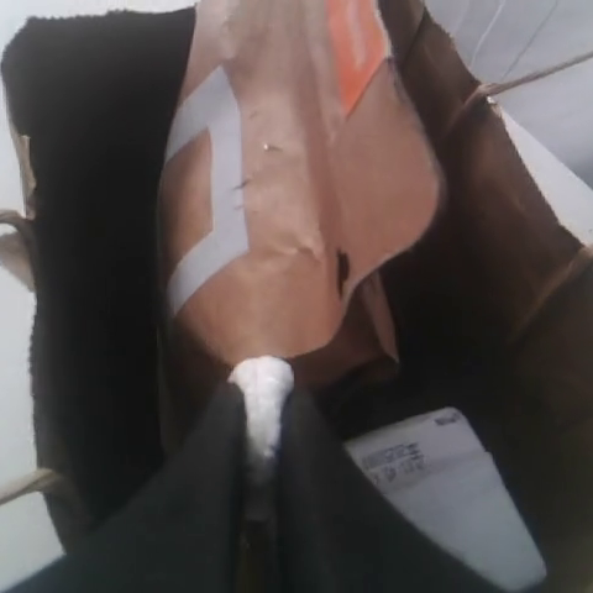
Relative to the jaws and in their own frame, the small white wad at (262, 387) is 0 mm right, 12 mm up and 4 mm back.
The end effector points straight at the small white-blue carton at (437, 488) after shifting 41 mm right and 24 mm down.
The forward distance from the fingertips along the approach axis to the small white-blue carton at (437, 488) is 12 mm.
